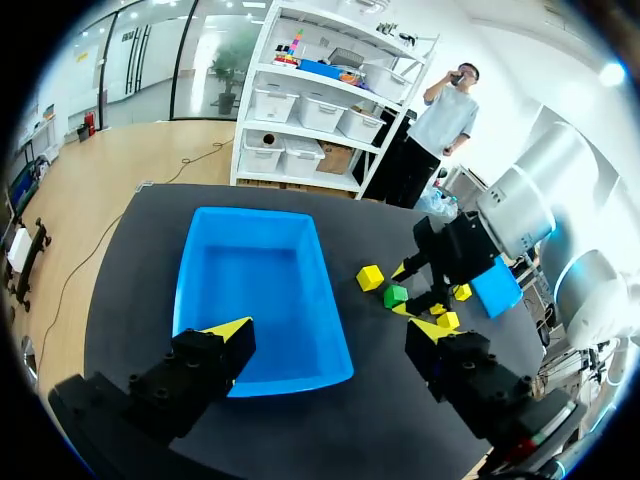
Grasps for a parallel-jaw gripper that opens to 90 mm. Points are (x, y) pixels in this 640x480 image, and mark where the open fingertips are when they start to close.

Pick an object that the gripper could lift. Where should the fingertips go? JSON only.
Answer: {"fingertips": [[359, 266], [377, 295]]}

